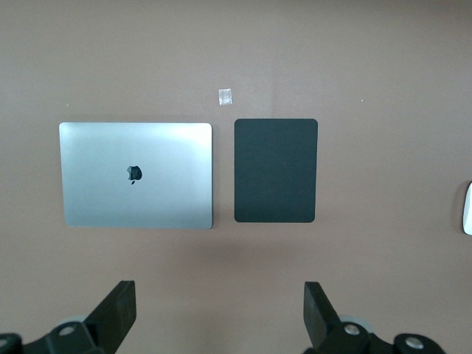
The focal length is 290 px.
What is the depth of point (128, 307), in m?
0.144
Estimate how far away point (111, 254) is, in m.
0.600
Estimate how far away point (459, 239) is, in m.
0.579
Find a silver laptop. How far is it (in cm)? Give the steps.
Location: (133, 175)
Opposite edges: (62, 175), (211, 175)
Span in the image = 211 - 62 = 149 px
Actual span ≈ 30.4 cm
Distance = focal length * actual span / span in the image = 290 * 30.4 / 149 = 59.2 cm
